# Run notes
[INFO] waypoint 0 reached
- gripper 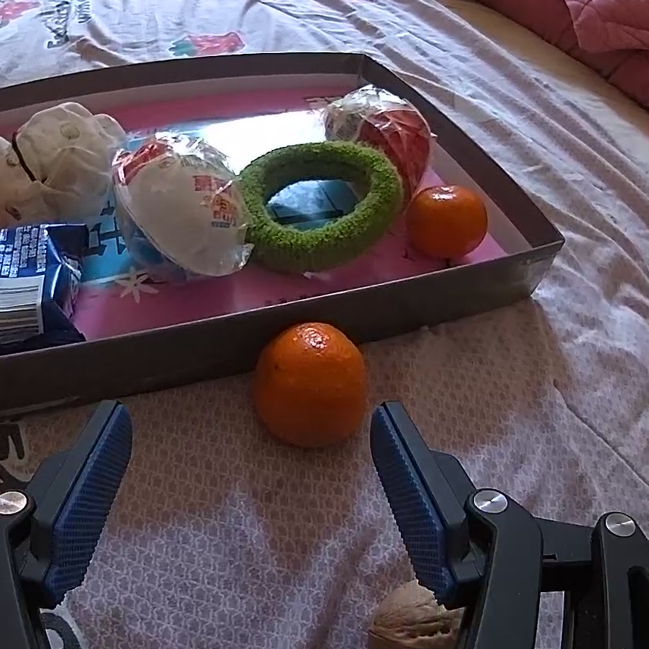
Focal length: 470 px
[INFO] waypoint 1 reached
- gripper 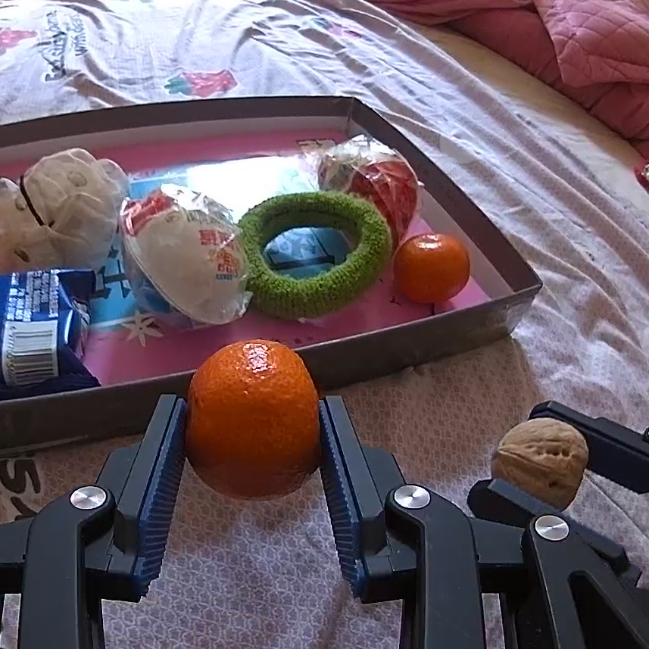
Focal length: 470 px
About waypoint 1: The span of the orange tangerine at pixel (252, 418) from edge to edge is 3.1 cm.
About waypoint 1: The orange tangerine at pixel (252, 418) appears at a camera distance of 10.1 cm.
